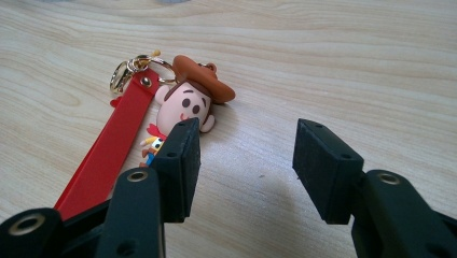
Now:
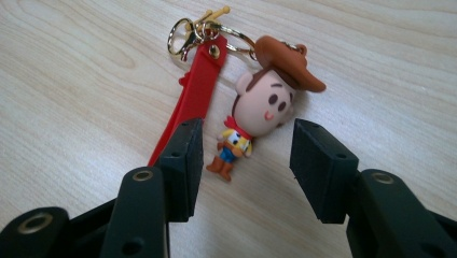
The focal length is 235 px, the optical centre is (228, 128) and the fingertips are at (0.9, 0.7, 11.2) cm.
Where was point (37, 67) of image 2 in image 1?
out of view
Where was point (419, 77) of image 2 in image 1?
[321, 85]
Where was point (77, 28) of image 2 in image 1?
[33, 81]
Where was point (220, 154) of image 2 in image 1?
[145, 160]
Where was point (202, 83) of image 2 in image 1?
[133, 105]
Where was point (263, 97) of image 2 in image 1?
[177, 102]
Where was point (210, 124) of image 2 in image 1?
[140, 140]
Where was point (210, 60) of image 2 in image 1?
[142, 88]
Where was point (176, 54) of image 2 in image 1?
[115, 88]
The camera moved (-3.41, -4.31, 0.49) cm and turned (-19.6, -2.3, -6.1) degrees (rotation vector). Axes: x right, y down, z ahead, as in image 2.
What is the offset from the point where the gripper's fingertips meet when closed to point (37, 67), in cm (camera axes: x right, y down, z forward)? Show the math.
Match in image 1: out of view, so can't triangulate
Depth by eye ≈ 15.0 cm
Right of the camera ≈ -12.3 cm
Down from the camera ≈ -4.0 cm
From the fingertips = (right, down, depth) - fingertips = (-12.3, -4.0, 15.0) - (0.9, 0.7, 11.2) = (-13.2, -4.7, 3.8) cm
Between the fingers? no
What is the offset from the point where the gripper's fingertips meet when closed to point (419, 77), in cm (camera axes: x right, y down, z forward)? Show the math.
Match in image 1: (321, 85)
Lens distortion: small
Without the rotation = (321, 85) rotated by (19.6, 2.3, 6.1) degrees = (354, 4)
Shift in y = 4 - 77 = -73 px
Pixels from centre = 4 - 128 = -124 px
Depth = (focal length * move down - pixels from centre * move ahead) / shift = (235 * (-4.31) - (-124) * 0.49) / (-73) = (-1012.85 - (-60.76)) / (-73) = -952.09 / (-73) = 13.0 cm
Right of the camera ≈ 10.7 cm
Down from the camera ≈ -2.9 cm
From the fingertips = (right, down, depth) - fingertips = (10.7, -2.9, 13.0) - (0.9, 0.7, 11.2) = (9.8, -3.6, 1.8) cm
Between the fingers? no
